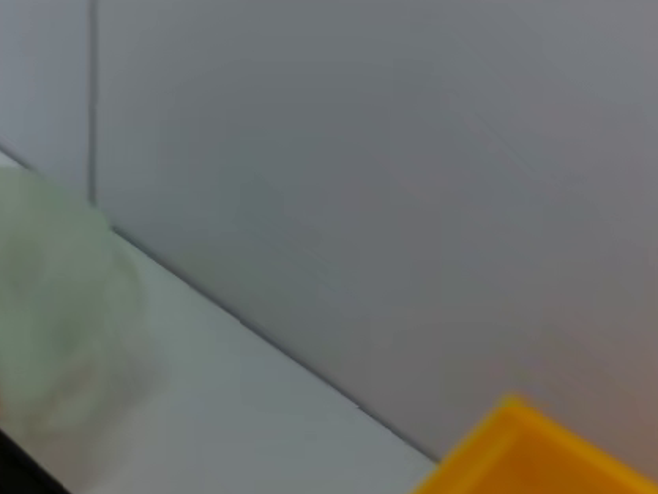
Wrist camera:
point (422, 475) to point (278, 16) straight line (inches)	8.7
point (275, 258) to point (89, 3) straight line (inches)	6.5
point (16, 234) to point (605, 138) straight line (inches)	11.8
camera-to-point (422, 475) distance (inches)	17.6
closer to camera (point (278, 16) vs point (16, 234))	point (278, 16)
